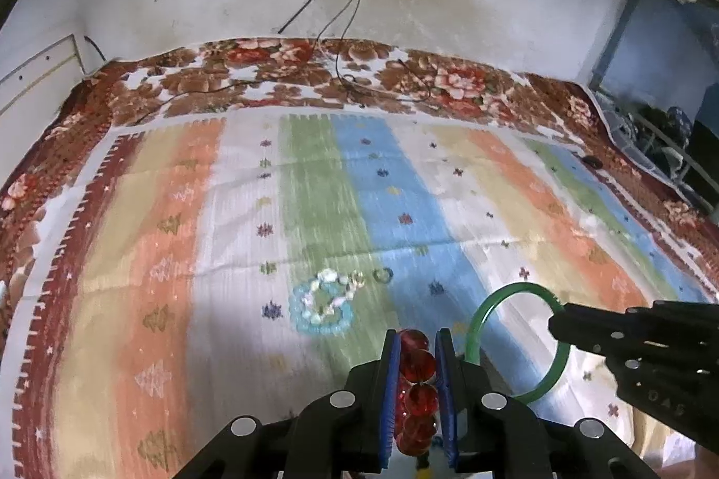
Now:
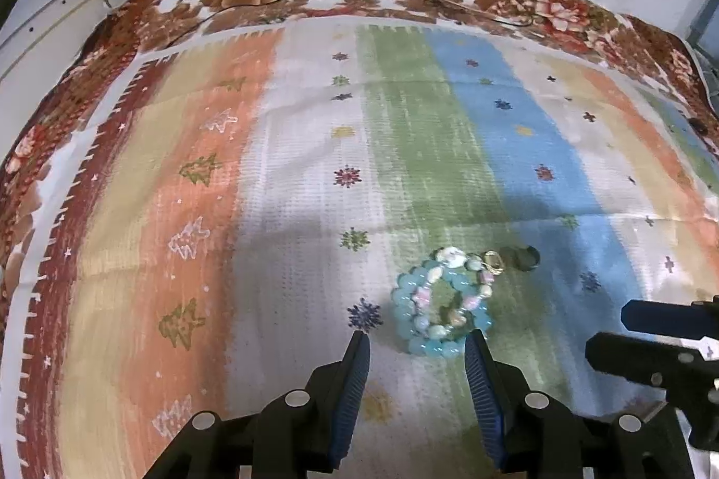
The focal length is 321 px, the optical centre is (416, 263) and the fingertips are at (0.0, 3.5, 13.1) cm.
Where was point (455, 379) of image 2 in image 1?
[329, 348]
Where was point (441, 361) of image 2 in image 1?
[319, 337]
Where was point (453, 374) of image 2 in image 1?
[327, 345]
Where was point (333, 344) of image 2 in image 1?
[253, 328]
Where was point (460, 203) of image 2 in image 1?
[338, 243]
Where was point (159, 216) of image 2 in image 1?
[143, 254]
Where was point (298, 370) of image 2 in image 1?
[231, 342]
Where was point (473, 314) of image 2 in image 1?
[341, 309]
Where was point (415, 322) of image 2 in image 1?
[302, 314]
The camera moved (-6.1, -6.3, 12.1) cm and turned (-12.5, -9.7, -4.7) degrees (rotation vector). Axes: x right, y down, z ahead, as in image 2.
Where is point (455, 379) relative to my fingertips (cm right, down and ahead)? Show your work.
Same point in image 1: (329, 348)
Lens distortion: small
Without the rotation = (329, 348) rotated by (12.5, 9.7, 4.7) degrees = (384, 270)
Parallax in y = 270 - 379 = -109 px
Pixels from centre = 270 - 263 = 7 px
Depth = (focal length × move down - pixels from centre × move ahead) / parallax = (321 × (-6.3) - 7 × 12.1) / (-109) = (-2022.3 - 84.7) / (-109) = -2107 / (-109) = 19.3 cm
Right of the camera ≈ 2.5 cm
Down from the camera ≈ 7.4 cm
Offset = (right, down, depth) - fingertips = (2.5, 7.4, 19.3) - (0.0, 3.5, 13.1) = (2.5, 3.9, 6.2) cm
Between the fingers? no
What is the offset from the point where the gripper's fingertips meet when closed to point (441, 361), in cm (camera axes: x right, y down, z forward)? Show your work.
Same point in image 1: (319, 337)
Lens distortion: small
Without the rotation = (319, 337) rotated by (12.5, 9.7, 4.7) degrees = (375, 259)
Parallax in y = 259 - 361 = -102 px
Pixels from centre = 259 - 263 = -4 px
Depth = (focal length × move down - pixels from centre × move ahead) / parallax = (321 × (-6.3) - (-4) × 12.1) / (-102) = (-2022.3 - (-48.4)) / (-102) = -1973.9 / (-102) = 19.4 cm
Right of the camera ≈ 1.5 cm
Down from the camera ≈ 6.1 cm
Offset = (right, down, depth) - fingertips = (1.5, 6.1, 19.4) - (0.0, 3.5, 13.1) = (1.5, 2.6, 6.3) cm
Between the fingers? no
